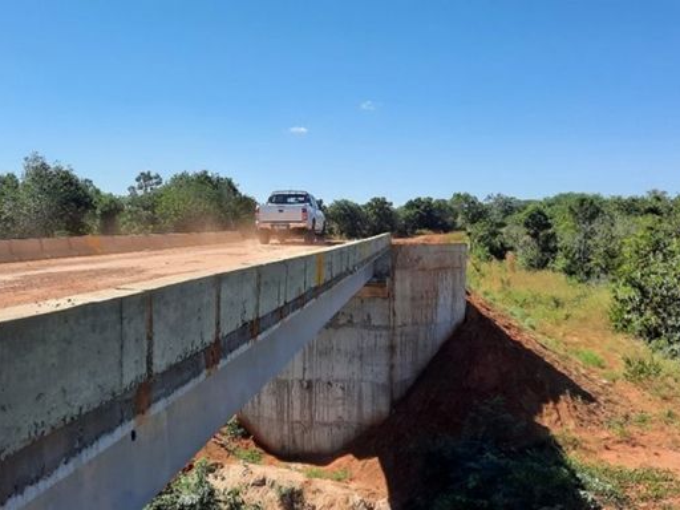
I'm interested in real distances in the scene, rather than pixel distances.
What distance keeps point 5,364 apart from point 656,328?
15.5 metres

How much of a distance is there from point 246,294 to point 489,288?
31.0 m

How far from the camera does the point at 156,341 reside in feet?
10.9

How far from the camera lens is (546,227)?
52.6m

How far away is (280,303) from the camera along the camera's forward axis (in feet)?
21.6

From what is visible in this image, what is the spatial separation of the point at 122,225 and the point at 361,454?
3551 centimetres

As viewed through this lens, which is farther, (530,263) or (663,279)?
(530,263)

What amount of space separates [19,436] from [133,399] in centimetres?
105

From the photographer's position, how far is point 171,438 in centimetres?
381

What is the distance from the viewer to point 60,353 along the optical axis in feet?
7.63

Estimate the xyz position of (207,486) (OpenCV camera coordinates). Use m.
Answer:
(-3.83, 6.72, 16.10)

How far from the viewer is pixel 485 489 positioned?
46.3 feet

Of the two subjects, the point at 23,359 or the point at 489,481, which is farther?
the point at 489,481

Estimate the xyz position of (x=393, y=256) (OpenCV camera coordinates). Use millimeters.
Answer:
(1849, 70, 19691)

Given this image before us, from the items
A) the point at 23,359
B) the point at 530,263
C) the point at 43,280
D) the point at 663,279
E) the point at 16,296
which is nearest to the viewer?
the point at 23,359

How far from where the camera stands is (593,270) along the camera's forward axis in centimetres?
3953

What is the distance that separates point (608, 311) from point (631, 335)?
309 cm

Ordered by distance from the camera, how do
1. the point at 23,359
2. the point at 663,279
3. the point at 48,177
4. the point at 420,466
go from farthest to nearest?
the point at 48,177
the point at 420,466
the point at 663,279
the point at 23,359

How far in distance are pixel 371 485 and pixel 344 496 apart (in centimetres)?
96

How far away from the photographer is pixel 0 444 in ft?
6.48

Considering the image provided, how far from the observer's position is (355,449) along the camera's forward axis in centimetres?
1869

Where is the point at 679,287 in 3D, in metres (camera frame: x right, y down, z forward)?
(7.62, 0.73, 13.20)

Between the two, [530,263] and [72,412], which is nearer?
[72,412]
